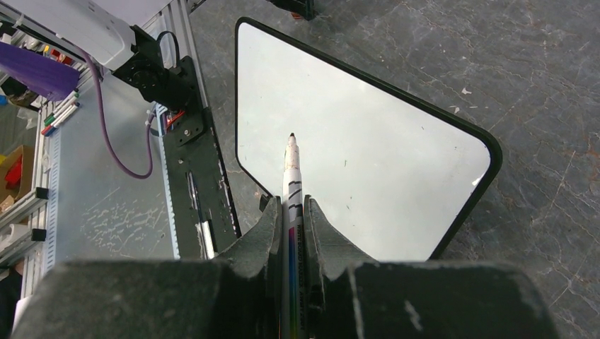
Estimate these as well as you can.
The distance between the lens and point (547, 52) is 33.2 cm.
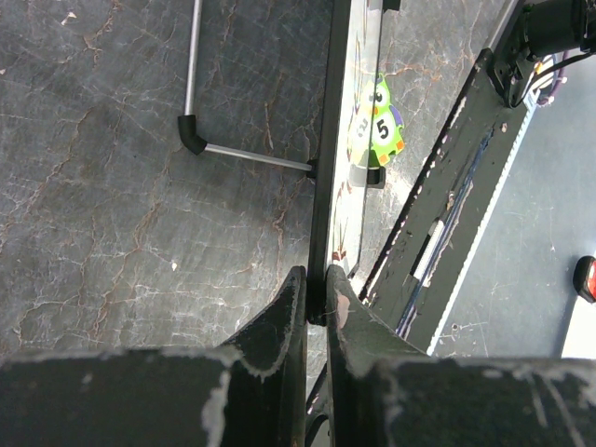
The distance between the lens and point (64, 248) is 23.0 cm.
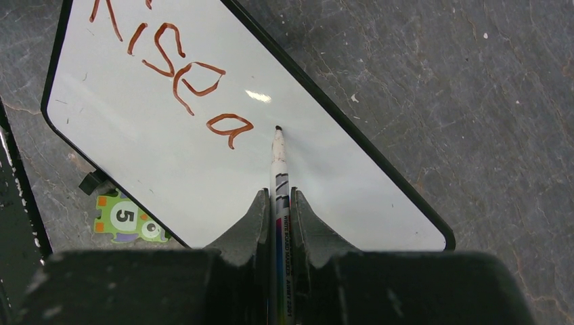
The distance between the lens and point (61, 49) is 21.5 cm.
